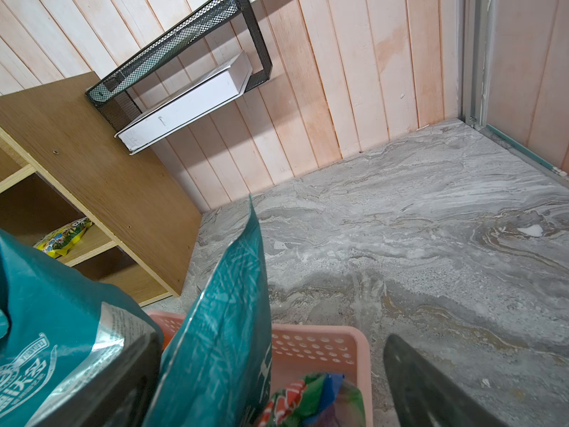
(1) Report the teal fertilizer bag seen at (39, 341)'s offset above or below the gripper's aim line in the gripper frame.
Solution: The up/down offset of the teal fertilizer bag seen at (39, 341) from the tool axis, in the end effector's frame, is 0.064 m down.
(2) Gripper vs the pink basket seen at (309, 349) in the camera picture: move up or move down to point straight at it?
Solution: I'd say down.
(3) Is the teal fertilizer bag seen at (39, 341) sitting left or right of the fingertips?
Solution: For the teal fertilizer bag seen at (39, 341), it's left.
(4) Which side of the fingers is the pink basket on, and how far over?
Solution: I'd say 0.043 m right.
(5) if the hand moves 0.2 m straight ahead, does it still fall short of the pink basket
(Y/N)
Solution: N.
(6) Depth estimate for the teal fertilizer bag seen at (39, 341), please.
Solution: 0.168 m, roughly.
